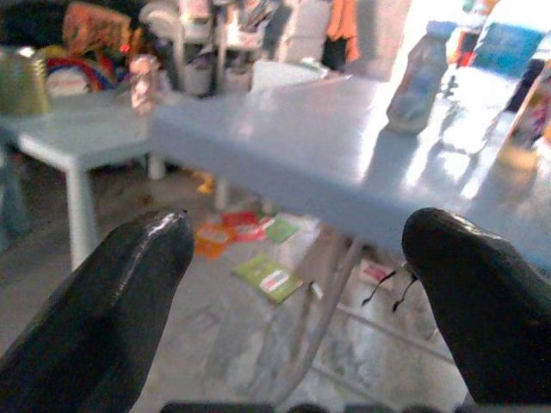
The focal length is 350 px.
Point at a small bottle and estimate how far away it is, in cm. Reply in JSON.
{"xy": [410, 107], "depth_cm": 44.4}
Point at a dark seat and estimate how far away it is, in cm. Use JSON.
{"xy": [106, 337], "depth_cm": 5.9}
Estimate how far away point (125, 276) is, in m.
0.064
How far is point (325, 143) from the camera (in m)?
0.361
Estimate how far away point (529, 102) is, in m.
0.404
